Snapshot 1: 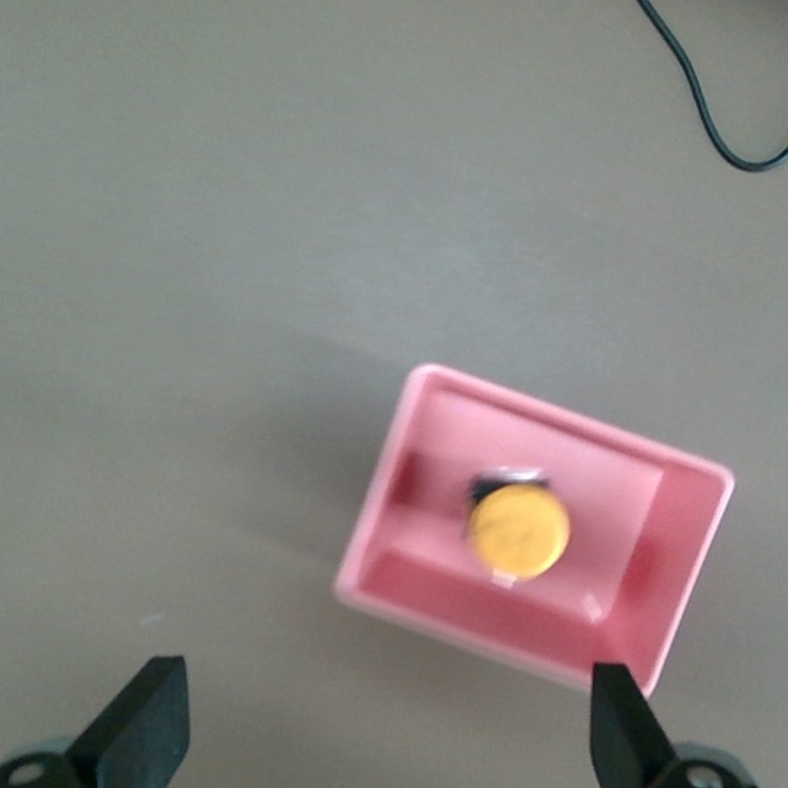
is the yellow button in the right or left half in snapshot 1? Right.
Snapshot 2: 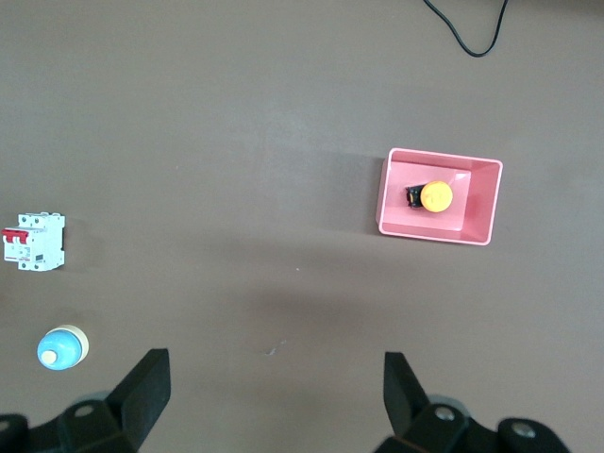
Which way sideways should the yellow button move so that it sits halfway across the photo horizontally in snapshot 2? Left.
